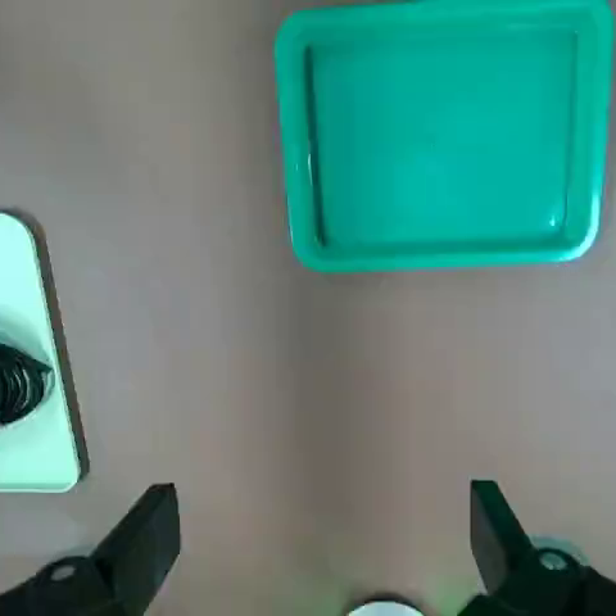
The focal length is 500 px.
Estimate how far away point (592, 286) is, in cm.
57.3
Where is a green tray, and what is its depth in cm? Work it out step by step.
Position in the image: (444, 125)
Edges: (283, 141), (606, 126)
Apparent size = sqrt((606 - 283)^2 + (141 - 126)^2) = 323 px
True size ≈ 33.3 cm
Depth = focal length * true size / apparent size = 500 * 33.3 / 323 = 51.5 cm
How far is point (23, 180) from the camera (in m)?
0.577
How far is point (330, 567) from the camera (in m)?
0.705
